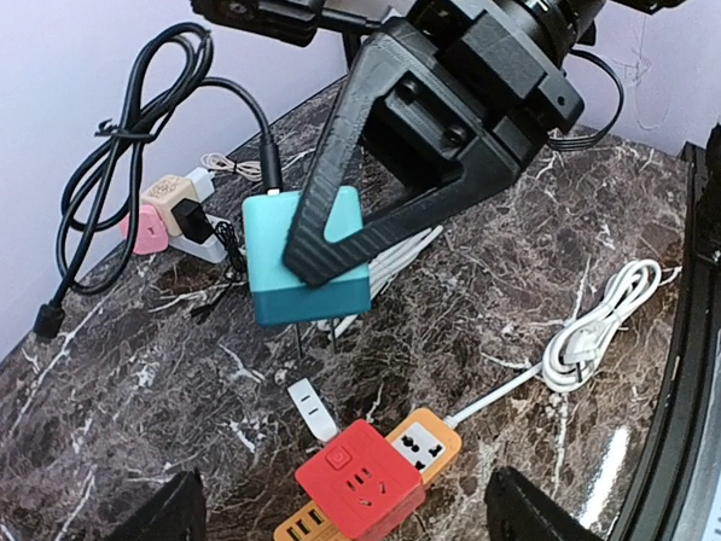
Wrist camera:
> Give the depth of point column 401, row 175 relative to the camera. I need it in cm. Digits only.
17.3
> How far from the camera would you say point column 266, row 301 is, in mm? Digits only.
135
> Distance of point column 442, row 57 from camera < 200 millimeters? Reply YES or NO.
YES
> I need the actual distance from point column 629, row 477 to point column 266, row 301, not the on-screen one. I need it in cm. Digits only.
33.4
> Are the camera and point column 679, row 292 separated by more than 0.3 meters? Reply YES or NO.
YES
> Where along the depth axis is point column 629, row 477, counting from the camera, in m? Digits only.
0.268
